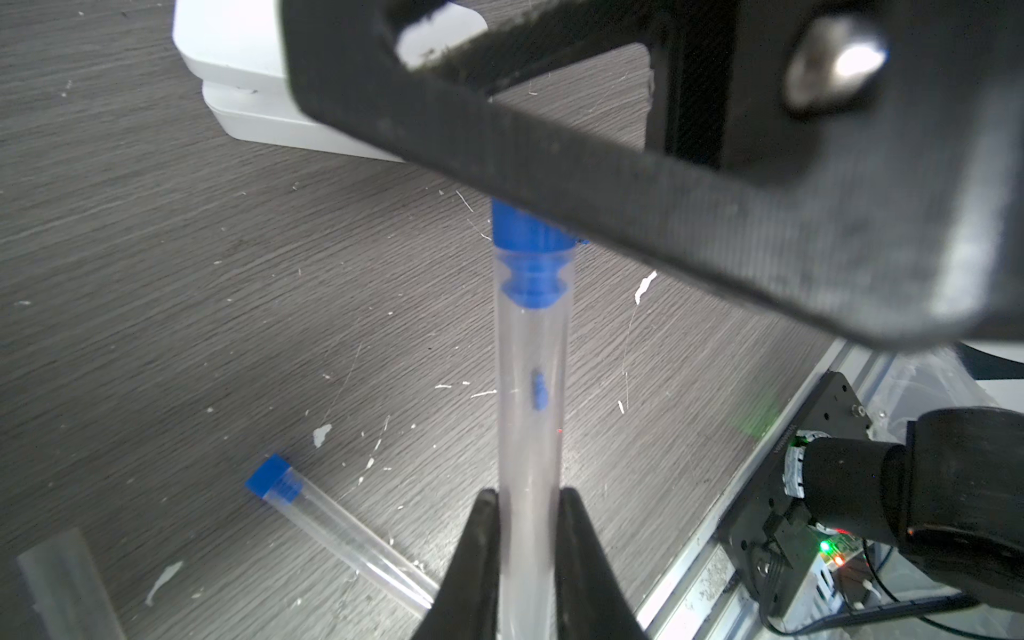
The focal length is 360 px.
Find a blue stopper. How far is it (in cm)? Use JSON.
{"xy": [272, 478], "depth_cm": 16.2}
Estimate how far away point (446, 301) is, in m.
0.23
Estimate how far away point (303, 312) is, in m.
0.19
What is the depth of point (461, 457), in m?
0.21
